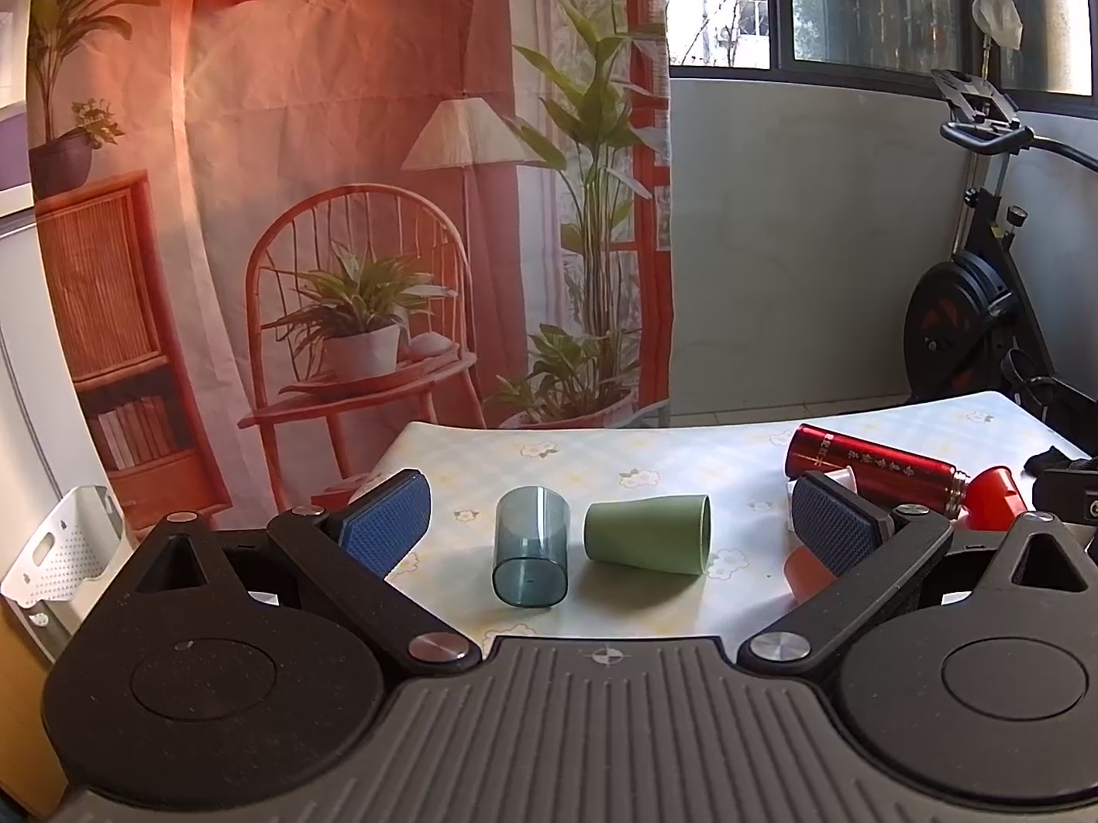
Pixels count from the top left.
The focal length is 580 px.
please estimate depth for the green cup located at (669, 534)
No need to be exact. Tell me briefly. Looks like 45 cm.
